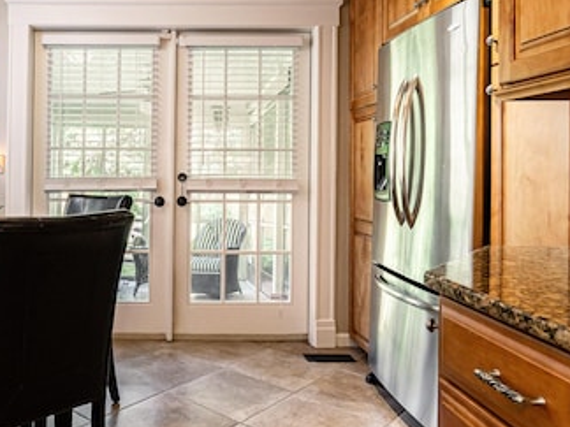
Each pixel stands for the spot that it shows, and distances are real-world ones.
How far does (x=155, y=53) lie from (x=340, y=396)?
2330mm

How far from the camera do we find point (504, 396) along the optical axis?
37.6 inches

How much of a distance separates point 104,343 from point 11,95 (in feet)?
6.63

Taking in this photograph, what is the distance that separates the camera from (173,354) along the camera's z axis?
2866 millimetres

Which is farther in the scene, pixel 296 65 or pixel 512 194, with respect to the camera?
pixel 296 65

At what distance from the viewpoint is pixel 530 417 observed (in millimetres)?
901

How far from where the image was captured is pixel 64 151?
2.86 meters

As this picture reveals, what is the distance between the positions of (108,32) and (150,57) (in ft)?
1.06

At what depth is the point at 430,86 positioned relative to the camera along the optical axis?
218 centimetres

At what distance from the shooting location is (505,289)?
1063 millimetres

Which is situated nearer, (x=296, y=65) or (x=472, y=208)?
(x=472, y=208)

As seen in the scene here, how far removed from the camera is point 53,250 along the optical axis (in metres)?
1.20

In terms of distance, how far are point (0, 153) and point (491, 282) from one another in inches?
111

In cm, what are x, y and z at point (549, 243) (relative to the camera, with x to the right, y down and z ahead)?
(83, 9, 178)

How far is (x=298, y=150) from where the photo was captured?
3242 mm

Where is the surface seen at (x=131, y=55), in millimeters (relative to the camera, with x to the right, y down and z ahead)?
(-1036, -1067, 2908)

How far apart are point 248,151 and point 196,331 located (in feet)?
4.20

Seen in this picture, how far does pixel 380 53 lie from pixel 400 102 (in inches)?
14.4

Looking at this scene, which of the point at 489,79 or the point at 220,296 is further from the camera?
the point at 220,296

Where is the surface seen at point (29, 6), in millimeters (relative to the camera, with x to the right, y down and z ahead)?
(-1638, -1341, 2624)

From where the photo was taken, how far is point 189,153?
121 inches
